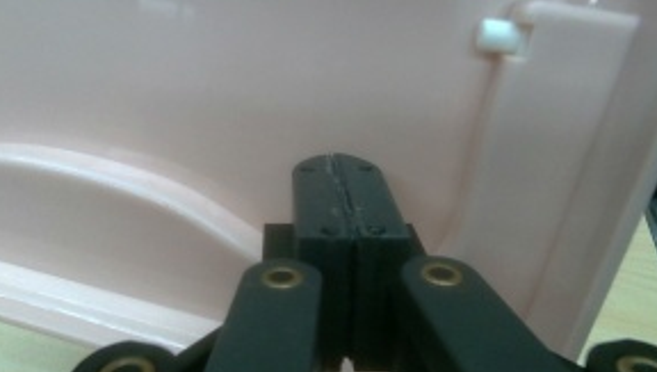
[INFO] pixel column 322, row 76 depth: 11.9 cm
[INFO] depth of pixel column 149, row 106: 14.0 cm
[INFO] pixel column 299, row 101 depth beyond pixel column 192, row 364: 6.5 cm
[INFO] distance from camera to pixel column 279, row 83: 12.4 cm
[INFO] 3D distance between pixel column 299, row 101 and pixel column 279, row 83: 0.7 cm
